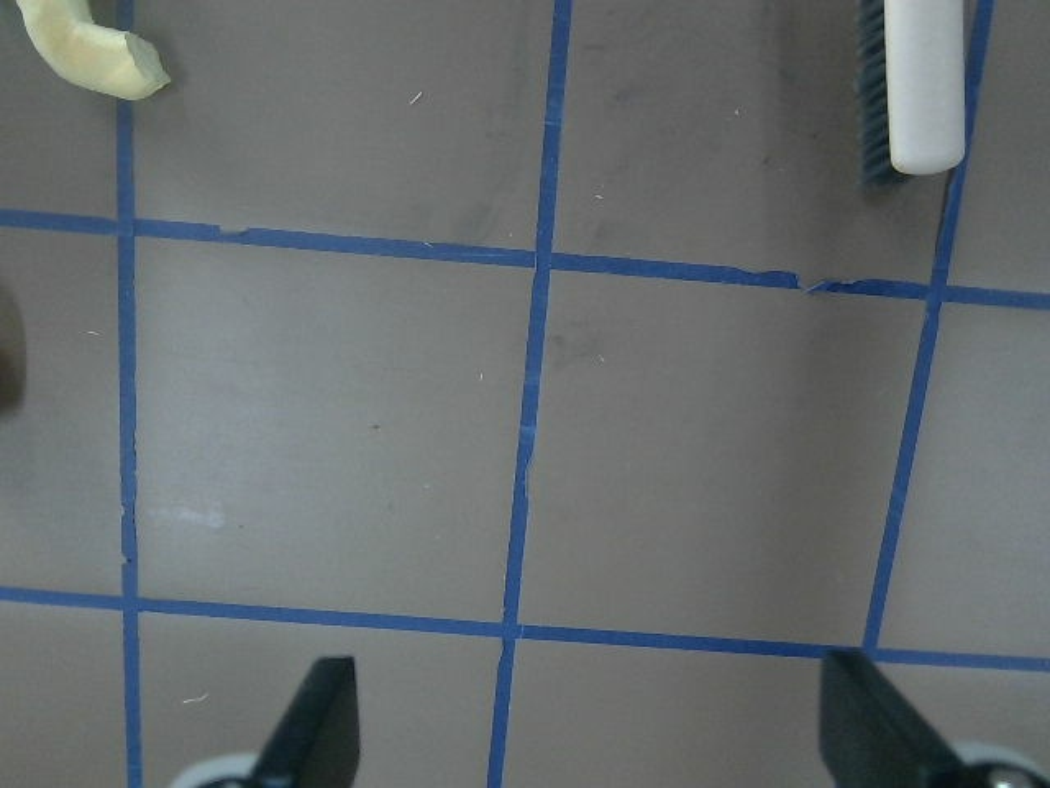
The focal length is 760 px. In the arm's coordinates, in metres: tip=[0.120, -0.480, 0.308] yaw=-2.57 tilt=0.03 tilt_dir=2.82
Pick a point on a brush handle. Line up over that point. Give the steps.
Brush handle: at (924, 28)
Where the gripper would land: (541, 424)
Error right in the picture ≈ 0.189 m
Error up in the picture ≈ 0.205 m
Picture right, in the arm's axes = (cos(yaw), sin(yaw)) = (cos(-2.57), sin(-2.57)) = (-0.841, -0.541)
Picture up, in the arm's axes = (-sin(yaw), cos(yaw)) = (0.541, -0.841)
Move = error right * picture right + error up * picture up = 0.189 * (-0.841, -0.541) + 0.205 * (0.541, -0.841) = (-0.048, -0.275) m
Target = tip + move = (0.120, -0.480) + (-0.048, -0.275) = (0.072, -0.755) m
Length of the move = sqrt((-0.048)^2 + (-0.275)^2) = 0.279 m
Lined up to begin with (within 0.02 m)? 0.279 >= 0.02, so no
